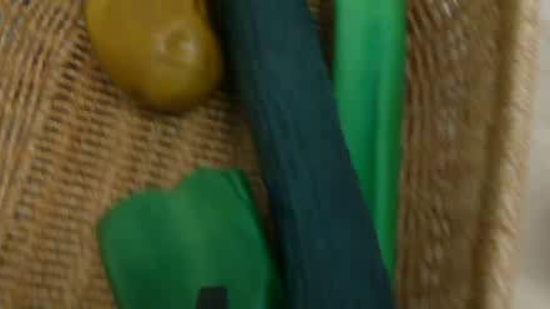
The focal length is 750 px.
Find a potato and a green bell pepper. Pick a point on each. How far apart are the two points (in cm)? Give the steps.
Potato: at (149, 14), depth ≈ 32.9 cm
Green bell pepper: at (190, 263), depth ≈ 28.0 cm
Difference in the image plane ≈ 10.8 cm
Depth difference = 32.9 - 28.0 = 4.9 cm
Distance = √(difference in the image plane² + depth difference²) = √(10.8² + 4.9²) = 11.9 cm
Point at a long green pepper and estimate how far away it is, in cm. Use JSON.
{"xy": [371, 84], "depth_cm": 31.6}
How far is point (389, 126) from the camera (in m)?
0.313
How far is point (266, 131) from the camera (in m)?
0.282
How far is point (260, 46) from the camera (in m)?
0.294
